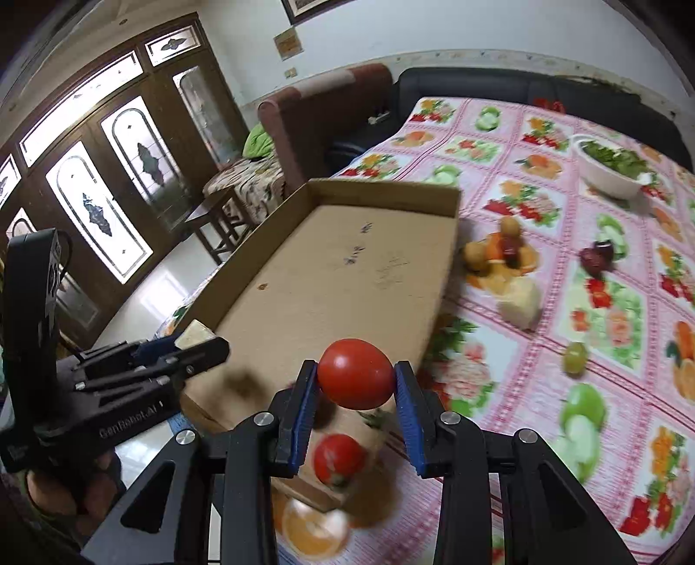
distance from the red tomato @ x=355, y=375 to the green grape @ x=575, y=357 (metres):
0.16
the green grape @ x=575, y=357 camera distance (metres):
0.14
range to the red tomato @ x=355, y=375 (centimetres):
11
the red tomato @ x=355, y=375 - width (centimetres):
3
